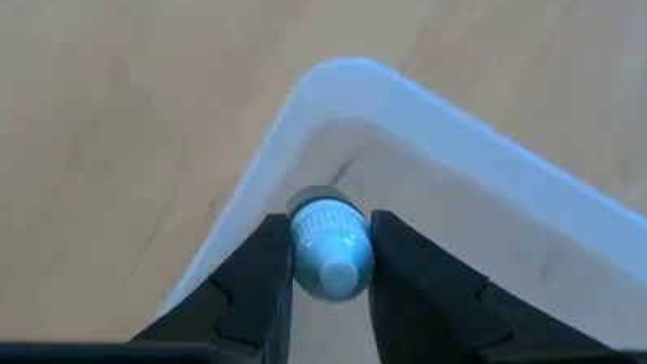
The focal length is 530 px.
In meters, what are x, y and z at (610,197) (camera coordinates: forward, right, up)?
(0.218, 0.111, -0.005)

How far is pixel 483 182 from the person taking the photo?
21.5cm

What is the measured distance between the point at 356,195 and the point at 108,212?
0.334 ft

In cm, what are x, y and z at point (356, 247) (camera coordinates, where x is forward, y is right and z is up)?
(9.4, 0.5, -1.1)

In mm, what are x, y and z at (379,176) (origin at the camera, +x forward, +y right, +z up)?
(213, 22, 3)

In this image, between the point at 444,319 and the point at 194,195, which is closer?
the point at 444,319

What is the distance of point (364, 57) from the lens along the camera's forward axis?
8.31 inches

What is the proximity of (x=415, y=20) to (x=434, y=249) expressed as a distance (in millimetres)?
145

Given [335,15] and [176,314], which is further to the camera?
[335,15]

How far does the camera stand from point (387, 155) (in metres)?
0.213

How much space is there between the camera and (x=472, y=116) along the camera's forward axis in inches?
8.42

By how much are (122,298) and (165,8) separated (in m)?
0.121

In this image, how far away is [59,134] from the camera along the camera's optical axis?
0.208 metres

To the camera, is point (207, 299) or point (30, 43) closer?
point (207, 299)

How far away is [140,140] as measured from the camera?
209mm

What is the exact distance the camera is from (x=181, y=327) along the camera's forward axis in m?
0.061

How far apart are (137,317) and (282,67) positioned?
4.66 inches

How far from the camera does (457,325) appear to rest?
0.214 feet

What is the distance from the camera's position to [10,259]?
0.209m

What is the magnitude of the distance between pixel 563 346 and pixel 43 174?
20.6cm

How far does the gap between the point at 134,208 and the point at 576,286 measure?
0.583 ft
